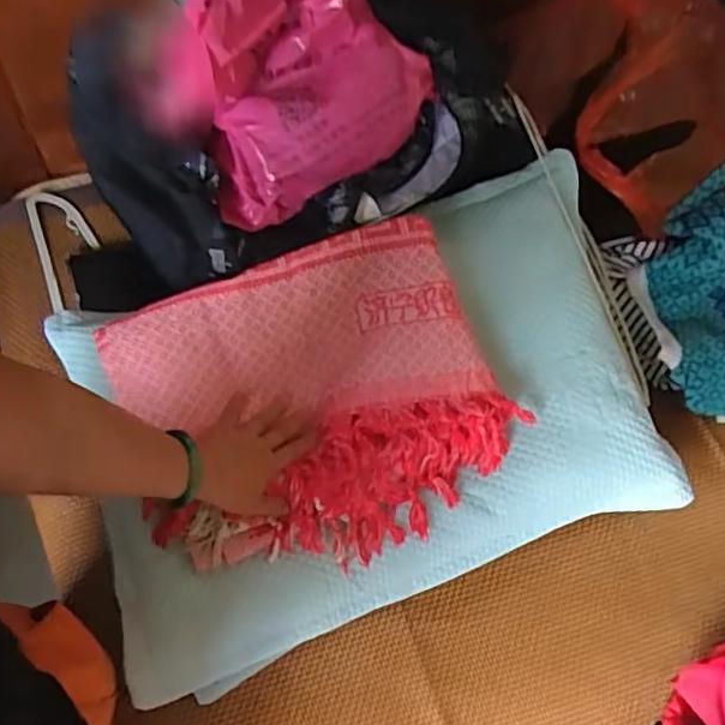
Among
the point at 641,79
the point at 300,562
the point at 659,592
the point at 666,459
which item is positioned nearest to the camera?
the point at 300,562

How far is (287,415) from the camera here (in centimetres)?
76.4

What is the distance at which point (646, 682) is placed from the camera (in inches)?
33.36

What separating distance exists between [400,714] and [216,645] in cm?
27.2

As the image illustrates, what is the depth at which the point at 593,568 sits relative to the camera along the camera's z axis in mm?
903

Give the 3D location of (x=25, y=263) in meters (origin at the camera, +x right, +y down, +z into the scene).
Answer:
(-0.498, -0.139, 1.011)

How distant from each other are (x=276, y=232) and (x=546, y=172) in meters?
0.37

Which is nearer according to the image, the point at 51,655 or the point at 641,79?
the point at 51,655

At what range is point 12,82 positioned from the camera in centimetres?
94.8

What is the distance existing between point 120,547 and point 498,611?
19.10 inches

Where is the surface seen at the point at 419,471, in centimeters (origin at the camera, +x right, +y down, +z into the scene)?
(6.1, 12.5, 75.7)

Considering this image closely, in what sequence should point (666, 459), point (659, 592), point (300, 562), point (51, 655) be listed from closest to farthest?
point (51, 655) → point (300, 562) → point (666, 459) → point (659, 592)

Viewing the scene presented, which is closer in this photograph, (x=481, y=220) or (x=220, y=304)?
(x=220, y=304)

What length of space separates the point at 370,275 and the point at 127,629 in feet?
1.54

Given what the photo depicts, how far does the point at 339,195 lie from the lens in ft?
2.88

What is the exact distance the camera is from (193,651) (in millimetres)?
672

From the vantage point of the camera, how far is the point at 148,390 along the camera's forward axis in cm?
72.2

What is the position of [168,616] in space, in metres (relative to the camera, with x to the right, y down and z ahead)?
(-0.208, 0.271, 0.680)

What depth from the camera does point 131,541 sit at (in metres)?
0.69

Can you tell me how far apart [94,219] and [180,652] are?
67.5 cm

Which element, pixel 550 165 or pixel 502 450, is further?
pixel 550 165

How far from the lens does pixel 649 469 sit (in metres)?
0.82

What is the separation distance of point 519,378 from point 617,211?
1.285 feet
